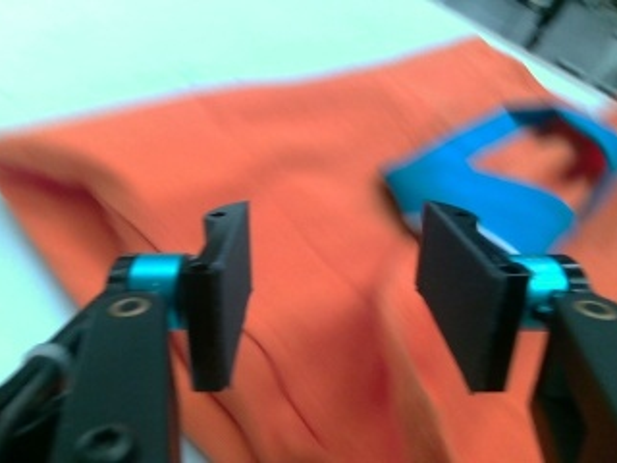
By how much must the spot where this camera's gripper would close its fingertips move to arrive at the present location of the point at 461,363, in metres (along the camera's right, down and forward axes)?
(0.024, 0.025, -0.025)

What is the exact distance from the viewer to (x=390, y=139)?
25.8cm

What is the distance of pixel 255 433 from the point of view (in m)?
0.11

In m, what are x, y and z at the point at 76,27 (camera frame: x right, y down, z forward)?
(-0.143, -0.125, 0.252)

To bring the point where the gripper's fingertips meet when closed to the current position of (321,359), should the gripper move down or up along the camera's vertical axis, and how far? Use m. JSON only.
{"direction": "down", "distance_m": 0.043}

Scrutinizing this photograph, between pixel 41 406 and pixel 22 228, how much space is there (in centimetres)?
11.3

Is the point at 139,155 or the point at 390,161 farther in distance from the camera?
the point at 390,161

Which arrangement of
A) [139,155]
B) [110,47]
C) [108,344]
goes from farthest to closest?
[110,47], [139,155], [108,344]

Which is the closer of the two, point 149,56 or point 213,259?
point 213,259

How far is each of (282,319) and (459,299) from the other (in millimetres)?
73

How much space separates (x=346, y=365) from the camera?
0.482 ft

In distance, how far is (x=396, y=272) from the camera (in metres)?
0.18

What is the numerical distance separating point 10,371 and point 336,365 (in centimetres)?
10.0

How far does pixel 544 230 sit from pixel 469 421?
13.1 cm

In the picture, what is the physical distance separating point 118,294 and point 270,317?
0.08 m

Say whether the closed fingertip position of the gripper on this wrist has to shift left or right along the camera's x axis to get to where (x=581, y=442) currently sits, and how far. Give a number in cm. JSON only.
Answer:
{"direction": "right", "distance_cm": 3.6}

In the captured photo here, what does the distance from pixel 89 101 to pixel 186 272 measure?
6.94 inches

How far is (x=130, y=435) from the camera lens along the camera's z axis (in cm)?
4.7

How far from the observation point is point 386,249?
19.4cm

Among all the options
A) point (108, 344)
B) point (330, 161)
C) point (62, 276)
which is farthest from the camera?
point (330, 161)

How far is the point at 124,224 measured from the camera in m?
0.15

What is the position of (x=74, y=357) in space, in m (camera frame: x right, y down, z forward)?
(-0.038, 0.020, 0.067)

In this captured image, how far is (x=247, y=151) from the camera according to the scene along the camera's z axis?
205 mm

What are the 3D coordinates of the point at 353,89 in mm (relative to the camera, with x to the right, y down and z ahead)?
(30, -95, 280)

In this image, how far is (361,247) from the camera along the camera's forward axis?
19.0cm

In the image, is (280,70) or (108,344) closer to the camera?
(108,344)

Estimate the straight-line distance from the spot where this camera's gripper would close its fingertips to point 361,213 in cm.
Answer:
9.7
